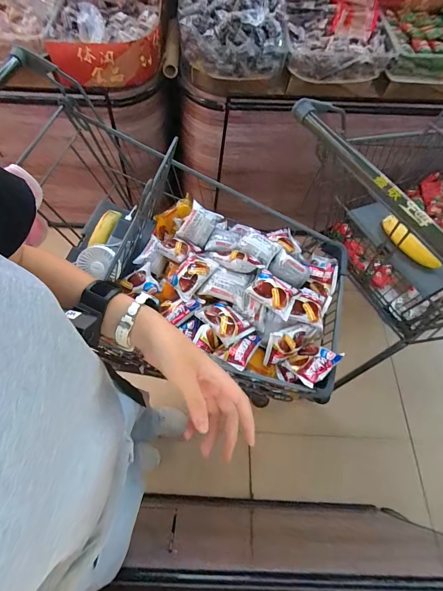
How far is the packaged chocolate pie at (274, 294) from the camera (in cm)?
65.6
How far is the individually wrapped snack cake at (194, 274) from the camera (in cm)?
68.5
